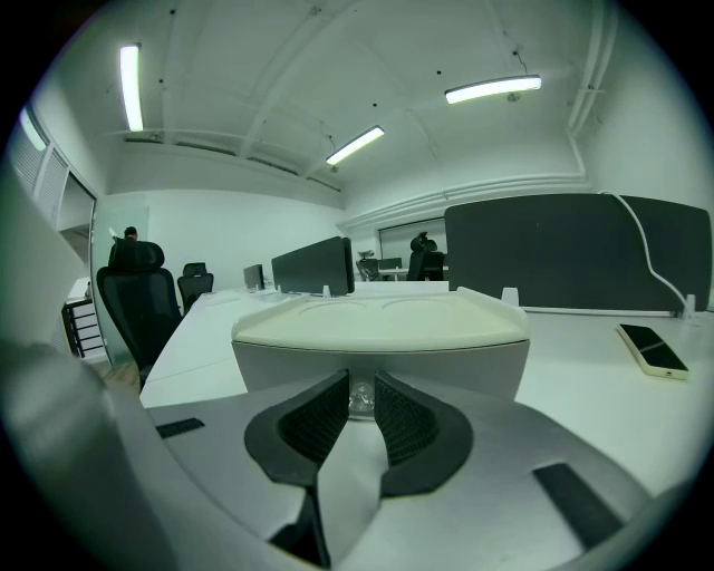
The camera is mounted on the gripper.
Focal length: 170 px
> Tell which is farther away: point column 378, row 195 or point column 208, row 236.
(A) point column 378, row 195
(B) point column 208, row 236
(A)
> What is the Euclidean distance between point column 288, row 163 and point column 235, row 273?
(A) 1.22 m
(B) 0.57 m
(C) 2.65 m
(C)
> Which of these two is further from the camera: point column 288, row 163, point column 235, row 273?
(A) point column 288, row 163
(B) point column 235, row 273
(A)
> what depth is point column 376, row 214 at
(A) 7.37 m
(B) 3.52 m
(B)
> Need depth of point column 351, row 207 from the camera.
(A) 4.24 m
(B) 2.81 m
(A)
> Estimate depth: point column 392, row 271.
(A) 12.98 m
(B) 1.78 m
(C) 6.69 m
(D) 3.45 m
(D)
